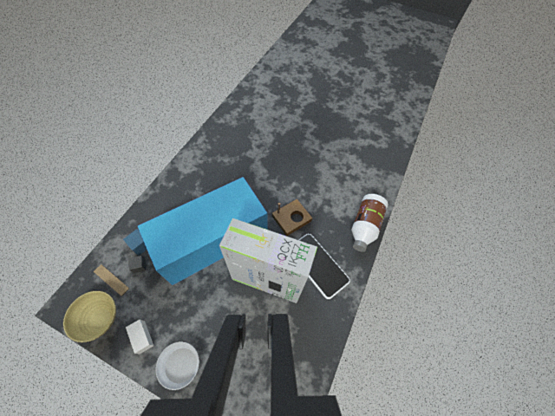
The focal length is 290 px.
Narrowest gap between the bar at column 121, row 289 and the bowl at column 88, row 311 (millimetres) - 25 mm
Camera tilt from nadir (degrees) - 29°
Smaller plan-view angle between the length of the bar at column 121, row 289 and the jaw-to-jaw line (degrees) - 36°
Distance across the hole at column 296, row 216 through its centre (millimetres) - 33 mm
